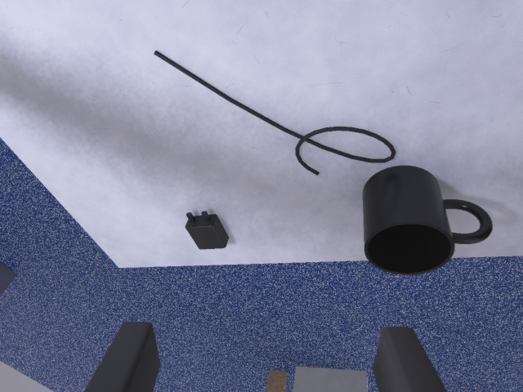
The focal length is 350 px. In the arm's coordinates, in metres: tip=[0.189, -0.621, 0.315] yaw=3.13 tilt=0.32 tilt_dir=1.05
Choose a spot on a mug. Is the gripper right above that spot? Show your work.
Mug: at (416, 206)
Spot straight below the gripper: (319, 43)
Offset right in the picture ≈ 0.100 m
Offset up in the picture ≈ -0.112 m
Picture right, in the arm's axes = (cos(yaw), sin(yaw)) = (cos(3.13), sin(3.13)) = (-1.000, 0.012)
Picture up, in the arm's axes = (-sin(yaw), cos(yaw)) = (-0.012, -1.000)
Move = offset right * picture right + offset up * picture up = 0.100 * (-1.000, 0.012) + (-0.112) * (-0.012, -1.000) = (-0.099, 0.113) m
New position = tip + move = (0.189, -0.621) + (-0.099, 0.113) = (0.090, -0.508) m
Length of the move = sqrt((-0.099)^2 + 0.113^2) = 0.150 m
Lined up (within 0.02 m)? 0.150 >= 0.02, so no
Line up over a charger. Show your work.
Charger: at (206, 231)
Spot straight below the gripper: (319, 43)
Offset right in the picture ≈ -0.115 m
Offset up in the picture ≈ -0.232 m
Picture right, in the arm's axes = (cos(yaw), sin(yaw)) = (cos(3.13), sin(3.13)) = (-1.000, 0.012)
Picture up, in the arm's axes = (-sin(yaw), cos(yaw)) = (-0.012, -1.000)
Move = offset right * picture right + offset up * picture up = -0.115 * (-1.000, 0.012) + (-0.232) * (-0.012, -1.000) = (0.118, 0.231) m
New position = tip + move = (0.189, -0.621) + (0.118, 0.231) = (0.307, -0.390) m
Length of the move = sqrt(0.118^2 + 0.231^2) = 0.259 m
Already lined up (within 0.02 m)? 0.259 >= 0.02, so no
